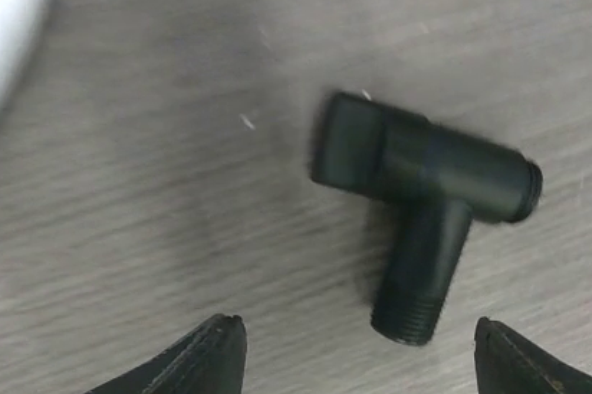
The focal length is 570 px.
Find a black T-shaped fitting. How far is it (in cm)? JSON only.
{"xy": [423, 197], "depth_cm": 15.2}
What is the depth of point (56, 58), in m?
0.14
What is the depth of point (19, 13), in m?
0.12
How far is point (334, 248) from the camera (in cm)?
17.1
